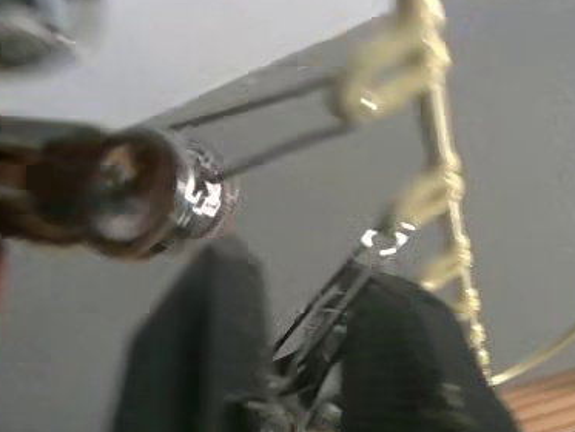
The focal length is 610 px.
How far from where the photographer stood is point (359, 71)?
0.113 meters

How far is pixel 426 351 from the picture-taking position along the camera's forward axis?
0.077 metres

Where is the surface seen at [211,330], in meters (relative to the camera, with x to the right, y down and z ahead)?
(-0.009, 0.014, 0.073)

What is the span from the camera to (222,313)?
0.076 meters

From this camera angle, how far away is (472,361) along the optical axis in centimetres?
7.9

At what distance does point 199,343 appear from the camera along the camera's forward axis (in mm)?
73

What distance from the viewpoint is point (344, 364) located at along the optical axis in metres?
0.086

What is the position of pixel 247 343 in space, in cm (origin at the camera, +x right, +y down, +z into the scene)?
(-0.5, 1.6, 7.4)

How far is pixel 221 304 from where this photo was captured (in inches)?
3.05

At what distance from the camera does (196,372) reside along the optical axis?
70 mm

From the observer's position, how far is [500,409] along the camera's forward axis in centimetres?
7.1
